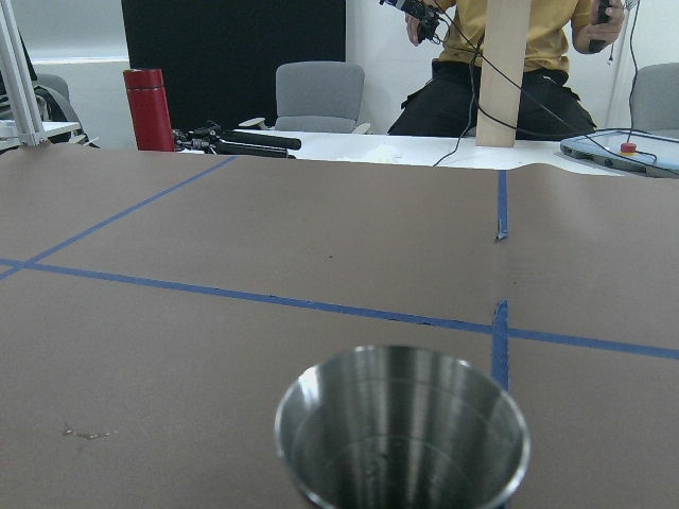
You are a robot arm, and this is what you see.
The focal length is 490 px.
**I need to know which of pixel column 168, row 335 and pixel column 586, row 177 is farther from the camera. Return JSON.**
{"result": "pixel column 586, row 177"}

**Which is nearest the camera out of pixel column 602, row 92 and pixel column 651, row 86? Return JSON.**
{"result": "pixel column 651, row 86"}

**Estimate depth: pixel column 365, row 69. Report lengths in meters. Return JSON.**
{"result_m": 2.46}

